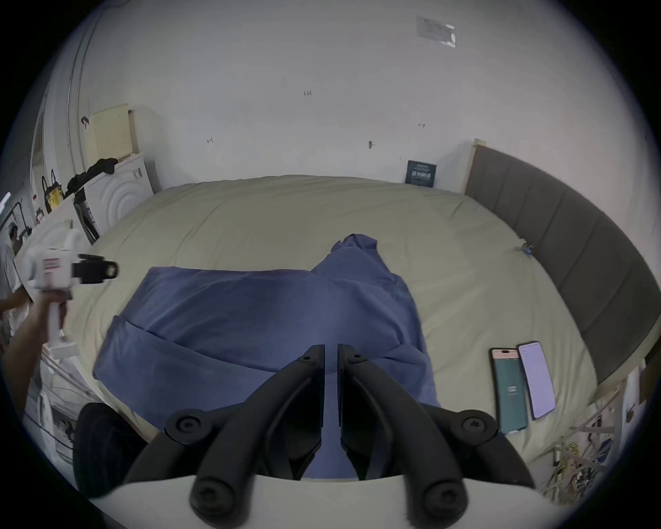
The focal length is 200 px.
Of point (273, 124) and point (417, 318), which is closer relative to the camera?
point (417, 318)

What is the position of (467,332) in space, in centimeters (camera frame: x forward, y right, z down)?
(28.7, 24.9, 12.4)

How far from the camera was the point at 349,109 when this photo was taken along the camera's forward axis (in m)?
0.794

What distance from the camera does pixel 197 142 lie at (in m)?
0.909

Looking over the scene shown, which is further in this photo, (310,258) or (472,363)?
(310,258)

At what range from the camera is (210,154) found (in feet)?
3.187

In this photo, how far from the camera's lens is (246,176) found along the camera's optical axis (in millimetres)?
1070

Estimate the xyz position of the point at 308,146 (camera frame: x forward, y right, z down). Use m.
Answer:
(0.943, -0.119, -0.646)

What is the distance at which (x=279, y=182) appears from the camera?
87.3 cm

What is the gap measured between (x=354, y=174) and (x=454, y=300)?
905 mm

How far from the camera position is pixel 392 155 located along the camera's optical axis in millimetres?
931

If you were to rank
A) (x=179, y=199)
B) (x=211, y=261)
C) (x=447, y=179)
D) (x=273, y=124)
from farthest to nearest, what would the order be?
(x=447, y=179)
(x=273, y=124)
(x=179, y=199)
(x=211, y=261)

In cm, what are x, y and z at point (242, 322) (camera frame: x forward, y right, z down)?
(28.8, -14.4, 9.4)

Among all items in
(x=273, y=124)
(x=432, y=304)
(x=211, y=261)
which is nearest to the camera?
(x=432, y=304)

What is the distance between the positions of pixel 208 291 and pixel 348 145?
0.974m

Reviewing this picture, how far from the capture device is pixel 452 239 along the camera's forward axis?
1.622ft

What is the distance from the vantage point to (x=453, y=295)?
0.350 metres

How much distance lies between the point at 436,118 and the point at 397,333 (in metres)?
1.104

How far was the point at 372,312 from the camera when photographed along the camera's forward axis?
0.295 metres

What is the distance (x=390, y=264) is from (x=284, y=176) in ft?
2.682

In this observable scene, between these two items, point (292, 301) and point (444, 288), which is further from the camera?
point (444, 288)

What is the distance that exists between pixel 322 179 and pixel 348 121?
36.1cm

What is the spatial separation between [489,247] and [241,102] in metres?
1.335
